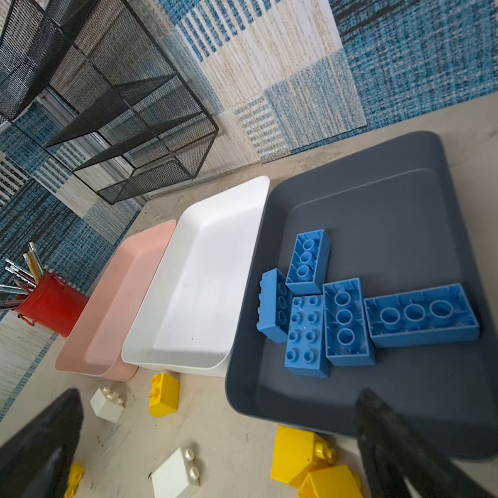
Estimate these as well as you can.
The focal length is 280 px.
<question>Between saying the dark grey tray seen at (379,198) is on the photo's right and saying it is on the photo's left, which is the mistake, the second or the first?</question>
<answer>the second</answer>
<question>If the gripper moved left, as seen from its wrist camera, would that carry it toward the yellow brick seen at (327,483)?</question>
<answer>no</answer>
